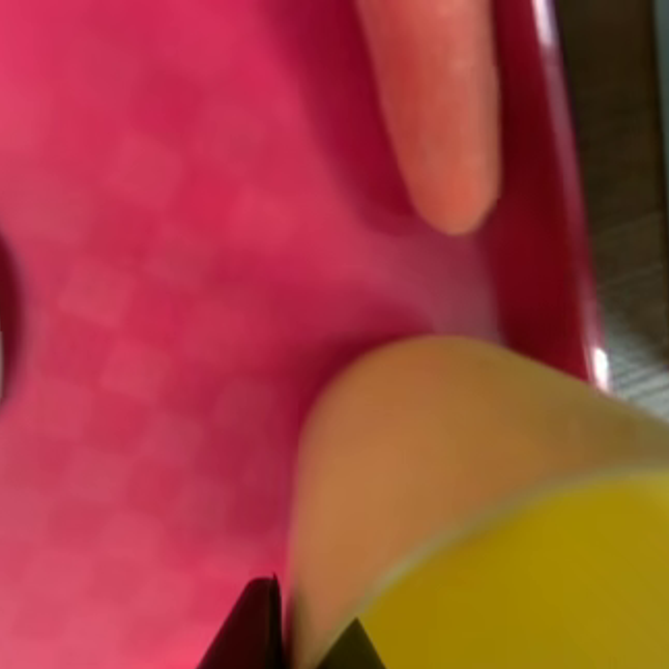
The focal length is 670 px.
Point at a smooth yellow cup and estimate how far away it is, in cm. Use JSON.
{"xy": [609, 591], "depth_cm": 12.5}
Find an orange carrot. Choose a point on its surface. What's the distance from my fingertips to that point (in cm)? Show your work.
Where the fingertips would meet: pixel (292, 613), depth ≈ 9.5 cm
Orange carrot: pixel (429, 34), depth ≈ 11.4 cm
Forward = object depth - fingertip depth = 11.4 - 9.5 = 1.9 cm
Right of the fingertips ≈ 2.3 cm
Down from the fingertips ≈ -9.2 cm
Total distance = √(forward² + right² + down²) = √(1.9² + 2.3² + (-9.2)²) = 9.7 cm
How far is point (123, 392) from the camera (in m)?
0.138
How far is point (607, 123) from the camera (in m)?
0.154
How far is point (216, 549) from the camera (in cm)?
15.8
